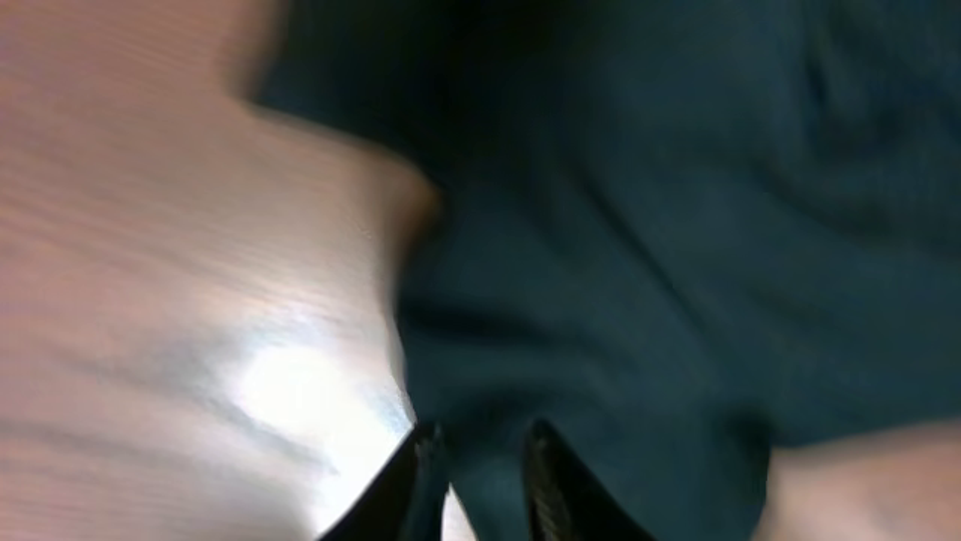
Is the part of the black T-shirt at 682,286 lost if only the left half of the frame is kept? yes
Which side should I shove the black T-shirt at 682,286 from, right or left, so it slides out of the frame across the more distant side edge? right
